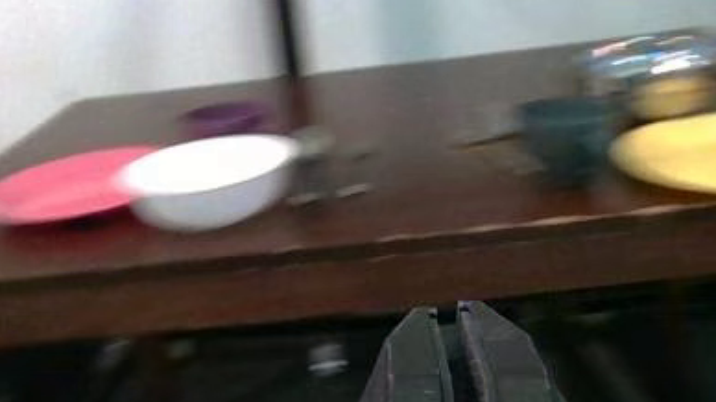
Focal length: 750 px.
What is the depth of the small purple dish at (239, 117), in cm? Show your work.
Actual size ≈ 8.9 cm
Endpoints: (184, 123), (270, 114)
Size in pixels = √((270 − 184)² + (123 − 114)²) = 86 px
Depth = focal length × actual size / size in pixels = 750 × 8.9 / 86 = 77.6 cm
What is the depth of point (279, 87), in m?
1.080
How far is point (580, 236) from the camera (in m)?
0.549
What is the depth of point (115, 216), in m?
0.676
